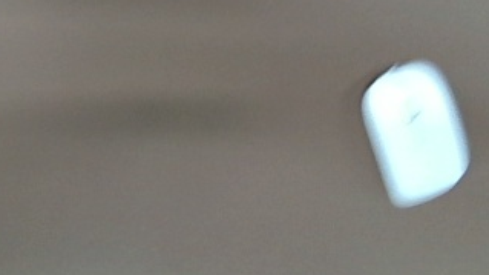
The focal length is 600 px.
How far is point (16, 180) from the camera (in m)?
0.449
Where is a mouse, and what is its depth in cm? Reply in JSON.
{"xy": [416, 135], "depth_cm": 43.9}
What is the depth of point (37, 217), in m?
0.462
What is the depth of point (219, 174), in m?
0.457
